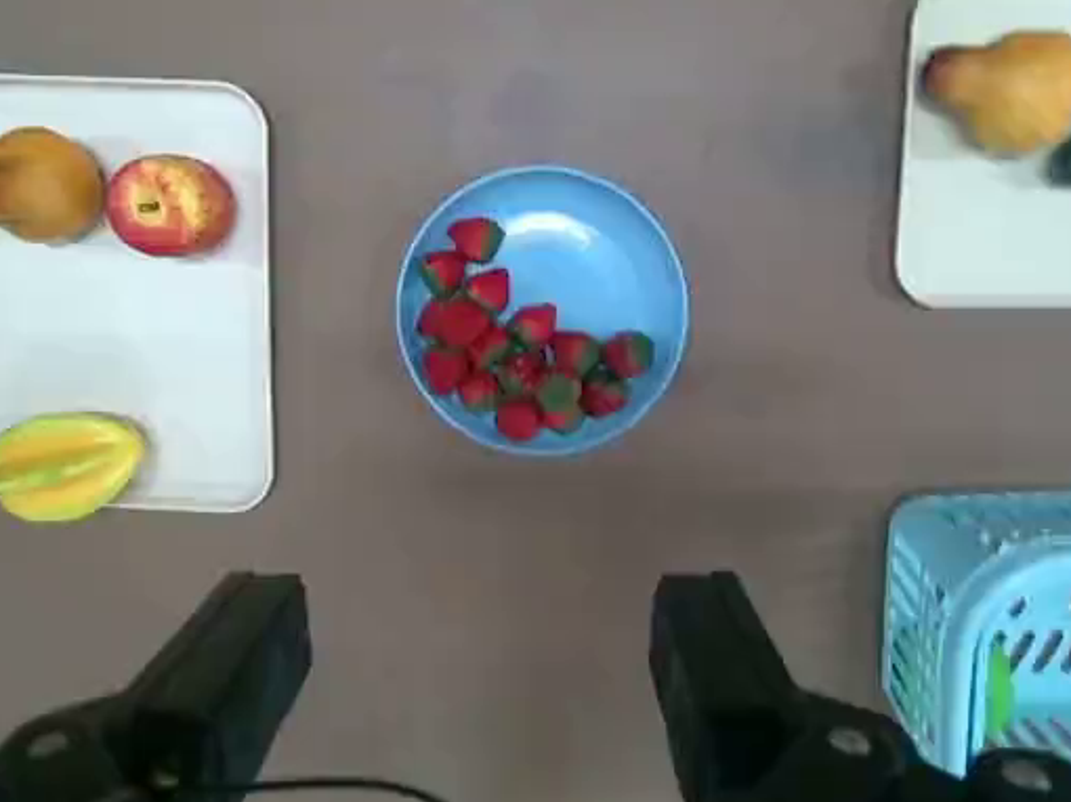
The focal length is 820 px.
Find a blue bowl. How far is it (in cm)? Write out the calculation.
Pixel: (584, 248)
Opposite edges: (397, 310), (687, 310)
Size in pixels = 687 - 397 = 290 px
True size ~ 19.8 cm
Depth = focal length * true size / size in pixels = 820 * 19.8 / 290 = 56.0 cm
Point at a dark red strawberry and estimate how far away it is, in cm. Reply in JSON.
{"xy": [444, 265], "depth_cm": 54.2}
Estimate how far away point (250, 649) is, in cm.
11.0
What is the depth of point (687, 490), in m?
0.597
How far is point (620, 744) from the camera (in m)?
0.633
